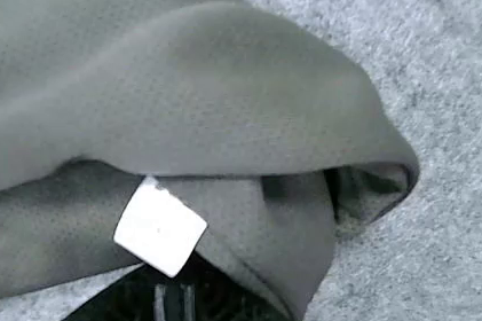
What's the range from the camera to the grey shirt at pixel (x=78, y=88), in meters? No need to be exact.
0.12 meters
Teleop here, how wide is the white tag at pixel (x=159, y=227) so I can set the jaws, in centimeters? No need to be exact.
2 centimeters
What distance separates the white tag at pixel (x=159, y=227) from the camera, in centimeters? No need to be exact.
14 centimeters
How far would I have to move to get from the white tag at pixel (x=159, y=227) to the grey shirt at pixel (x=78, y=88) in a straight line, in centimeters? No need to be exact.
4 centimeters
